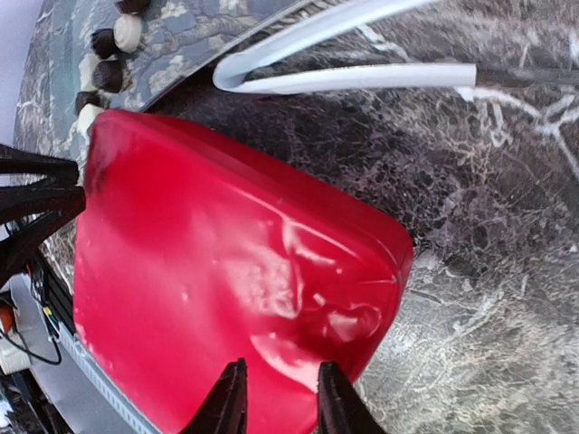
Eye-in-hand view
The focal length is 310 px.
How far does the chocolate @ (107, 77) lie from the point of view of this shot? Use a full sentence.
The camera sees the chocolate @ (107, 77) at a depth of 21.5 centimeters.
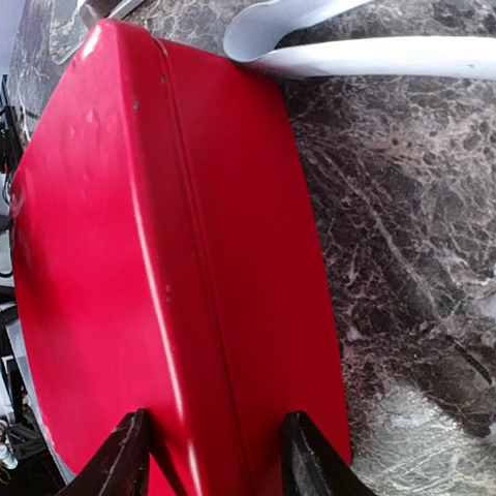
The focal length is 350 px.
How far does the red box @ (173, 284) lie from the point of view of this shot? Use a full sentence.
The camera sees the red box @ (173, 284) at a depth of 8.0 centimeters.
